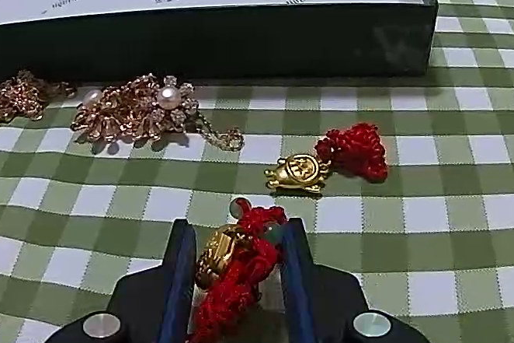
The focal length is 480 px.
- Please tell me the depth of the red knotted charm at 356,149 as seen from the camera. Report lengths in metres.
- 0.160 metres
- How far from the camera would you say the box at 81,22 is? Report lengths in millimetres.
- 196 millimetres
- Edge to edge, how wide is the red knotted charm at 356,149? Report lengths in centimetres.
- 2.2 centimetres
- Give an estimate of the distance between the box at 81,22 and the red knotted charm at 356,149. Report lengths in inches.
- 4.9 inches
